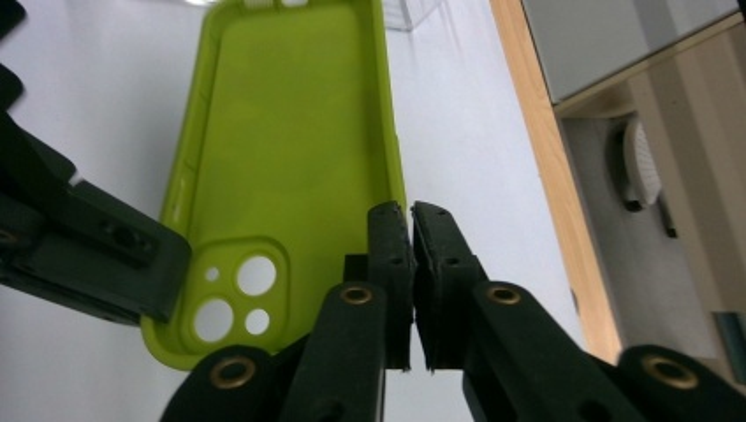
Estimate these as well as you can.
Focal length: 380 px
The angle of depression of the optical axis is 58°.
